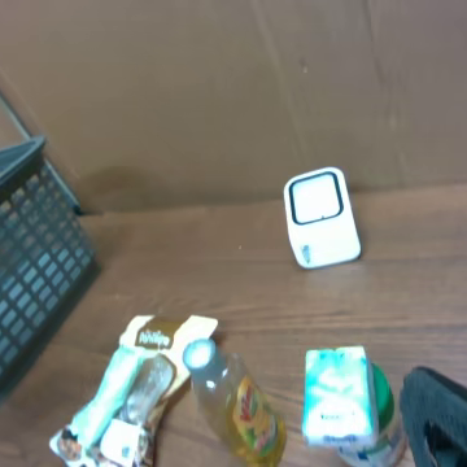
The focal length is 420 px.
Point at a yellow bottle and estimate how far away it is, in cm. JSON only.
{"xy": [244, 420], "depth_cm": 37.2}
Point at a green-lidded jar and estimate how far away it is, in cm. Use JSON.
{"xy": [393, 443], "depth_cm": 35.2}
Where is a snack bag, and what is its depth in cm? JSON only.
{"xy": [105, 440], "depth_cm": 48.0}
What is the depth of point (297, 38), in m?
0.579
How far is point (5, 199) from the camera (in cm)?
65.8
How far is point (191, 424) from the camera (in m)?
0.491
